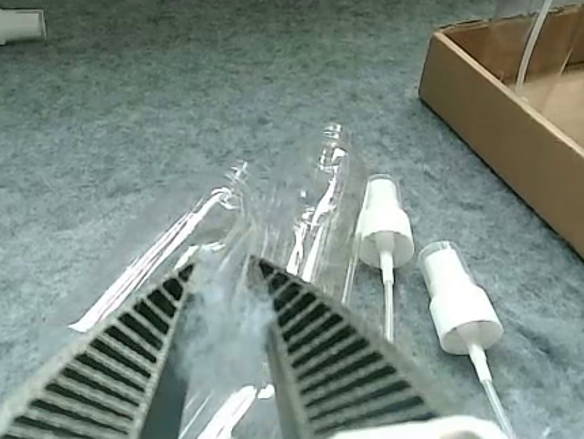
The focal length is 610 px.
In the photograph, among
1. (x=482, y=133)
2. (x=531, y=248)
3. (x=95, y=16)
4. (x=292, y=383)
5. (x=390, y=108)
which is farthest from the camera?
(x=95, y=16)

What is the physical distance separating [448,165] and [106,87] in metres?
0.19

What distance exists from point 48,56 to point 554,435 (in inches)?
12.24

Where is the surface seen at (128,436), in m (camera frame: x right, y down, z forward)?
(-0.023, 0.030, 0.087)

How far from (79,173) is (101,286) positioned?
0.07 metres

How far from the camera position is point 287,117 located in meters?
0.33

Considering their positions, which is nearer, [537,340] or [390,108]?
[537,340]

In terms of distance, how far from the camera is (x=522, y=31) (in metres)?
0.31

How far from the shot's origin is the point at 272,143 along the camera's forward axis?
0.31 m

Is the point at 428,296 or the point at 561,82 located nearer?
the point at 428,296

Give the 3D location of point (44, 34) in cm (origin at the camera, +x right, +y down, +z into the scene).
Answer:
(-15.0, -11.2, 35.5)

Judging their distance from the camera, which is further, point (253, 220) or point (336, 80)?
point (336, 80)

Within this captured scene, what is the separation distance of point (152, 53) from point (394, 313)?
8.42 inches

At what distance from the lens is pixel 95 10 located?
387 millimetres

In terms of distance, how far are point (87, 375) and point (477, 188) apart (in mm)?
246

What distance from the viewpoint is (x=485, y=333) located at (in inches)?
9.19

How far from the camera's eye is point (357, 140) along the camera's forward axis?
0.32 m

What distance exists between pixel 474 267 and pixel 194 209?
0.407 feet

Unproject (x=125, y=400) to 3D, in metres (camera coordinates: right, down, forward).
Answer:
(-0.026, 0.028, 0.095)

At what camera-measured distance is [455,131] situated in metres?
0.33

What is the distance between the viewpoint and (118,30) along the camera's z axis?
1.222 feet

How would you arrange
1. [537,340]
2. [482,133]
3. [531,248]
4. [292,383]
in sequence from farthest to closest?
1. [482,133]
2. [531,248]
3. [537,340]
4. [292,383]

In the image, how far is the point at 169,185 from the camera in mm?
283
